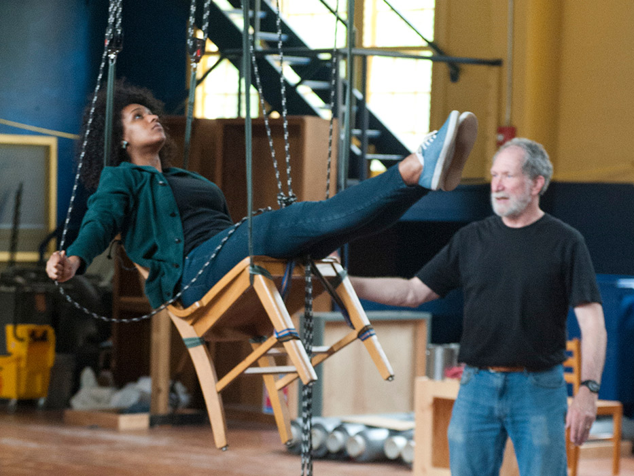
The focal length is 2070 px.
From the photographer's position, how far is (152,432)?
1310 centimetres

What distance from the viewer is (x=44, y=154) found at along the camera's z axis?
1734 cm

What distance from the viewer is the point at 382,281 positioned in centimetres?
634

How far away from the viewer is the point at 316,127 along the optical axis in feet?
44.1

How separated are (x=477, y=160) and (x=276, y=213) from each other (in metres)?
9.61

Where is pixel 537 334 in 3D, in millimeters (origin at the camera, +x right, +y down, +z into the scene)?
(617, 271, 5795)

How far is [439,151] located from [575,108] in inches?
393

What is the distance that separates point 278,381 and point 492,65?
874 cm

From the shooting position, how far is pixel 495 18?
14715 mm

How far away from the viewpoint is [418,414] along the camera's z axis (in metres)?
9.18

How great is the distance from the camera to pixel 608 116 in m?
14.2

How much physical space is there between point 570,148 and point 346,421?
3.91 meters

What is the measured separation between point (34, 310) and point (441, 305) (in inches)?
128

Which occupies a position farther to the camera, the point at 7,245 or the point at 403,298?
the point at 7,245

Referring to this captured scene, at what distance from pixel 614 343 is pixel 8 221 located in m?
6.36

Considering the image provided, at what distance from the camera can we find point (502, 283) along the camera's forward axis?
5.92m

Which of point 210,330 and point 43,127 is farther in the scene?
point 43,127

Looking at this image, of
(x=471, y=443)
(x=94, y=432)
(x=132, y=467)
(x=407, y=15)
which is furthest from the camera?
(x=407, y=15)

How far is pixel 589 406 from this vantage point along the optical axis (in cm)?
570

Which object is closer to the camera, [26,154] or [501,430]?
[501,430]

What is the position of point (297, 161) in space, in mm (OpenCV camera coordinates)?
(-129, -500, 13532)

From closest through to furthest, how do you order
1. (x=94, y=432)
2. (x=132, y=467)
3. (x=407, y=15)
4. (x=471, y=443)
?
(x=471, y=443)
(x=132, y=467)
(x=94, y=432)
(x=407, y=15)

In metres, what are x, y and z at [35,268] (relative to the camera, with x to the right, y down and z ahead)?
(-2.24, 0.24, 16.49)
